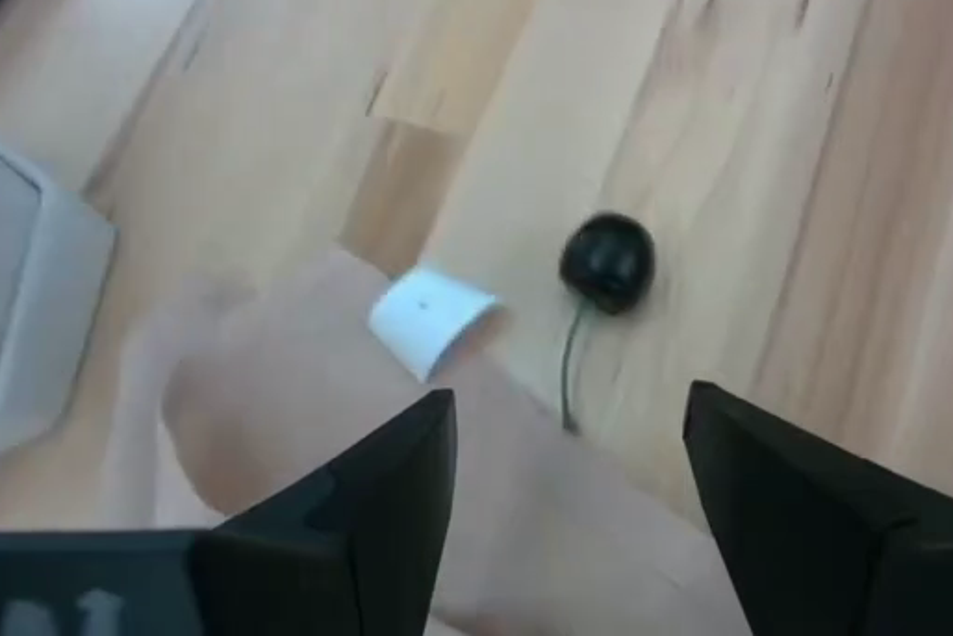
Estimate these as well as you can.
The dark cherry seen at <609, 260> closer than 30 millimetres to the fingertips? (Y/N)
N
